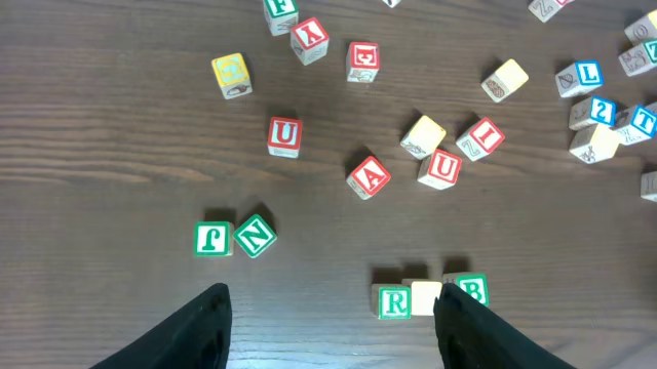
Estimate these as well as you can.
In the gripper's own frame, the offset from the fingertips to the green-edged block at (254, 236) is 6.9cm to the left, 10.1cm down and 17.8cm forward.
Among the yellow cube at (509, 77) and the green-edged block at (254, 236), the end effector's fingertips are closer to the green-edged block.
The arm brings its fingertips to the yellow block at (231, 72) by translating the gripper 9.7cm to the left, 2.8cm up and 27.1cm forward.
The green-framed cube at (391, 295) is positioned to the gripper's right.
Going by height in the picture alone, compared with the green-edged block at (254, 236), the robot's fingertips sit lower.
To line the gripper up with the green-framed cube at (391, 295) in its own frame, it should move 5.6cm to the right and 15.4cm down.
